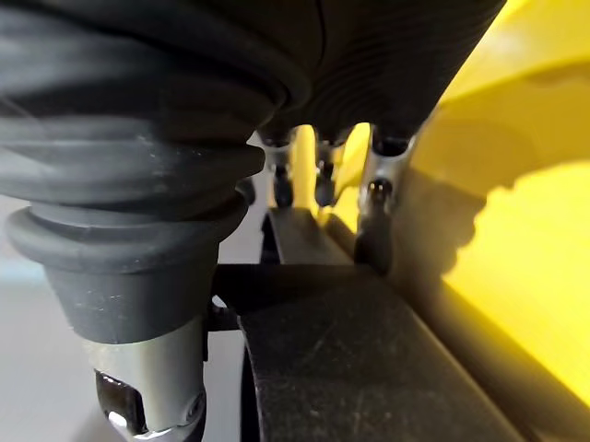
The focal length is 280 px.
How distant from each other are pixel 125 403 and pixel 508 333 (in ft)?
0.33

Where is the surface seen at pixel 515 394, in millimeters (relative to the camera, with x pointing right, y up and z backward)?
(60, -42, -73)

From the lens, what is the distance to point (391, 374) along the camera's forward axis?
63 millimetres

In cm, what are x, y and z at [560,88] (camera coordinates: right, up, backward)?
(6.9, 3.7, -6.9)

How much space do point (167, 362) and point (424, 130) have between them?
0.12 m

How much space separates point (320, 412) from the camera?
53mm

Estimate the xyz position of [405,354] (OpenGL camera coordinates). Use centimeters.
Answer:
(2.9, -3.0, -6.8)

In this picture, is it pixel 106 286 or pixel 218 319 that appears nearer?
pixel 106 286

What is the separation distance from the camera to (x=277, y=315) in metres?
0.08

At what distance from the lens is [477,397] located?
6.0 cm

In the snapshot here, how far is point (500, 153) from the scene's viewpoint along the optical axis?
8.4 centimetres

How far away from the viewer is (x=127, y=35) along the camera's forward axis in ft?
0.11

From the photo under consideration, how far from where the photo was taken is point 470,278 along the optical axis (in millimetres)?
89

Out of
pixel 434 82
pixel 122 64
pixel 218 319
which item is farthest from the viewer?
pixel 218 319

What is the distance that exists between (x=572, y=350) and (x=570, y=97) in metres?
0.06

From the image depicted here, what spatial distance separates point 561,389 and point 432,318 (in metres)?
0.04

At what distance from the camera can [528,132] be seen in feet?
0.25

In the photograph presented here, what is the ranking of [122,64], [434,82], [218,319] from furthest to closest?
1. [218,319]
2. [434,82]
3. [122,64]

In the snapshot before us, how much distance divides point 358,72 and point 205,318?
7.2cm

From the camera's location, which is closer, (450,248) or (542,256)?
(542,256)

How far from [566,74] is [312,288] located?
0.288 ft

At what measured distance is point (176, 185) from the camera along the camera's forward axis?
0.05 m
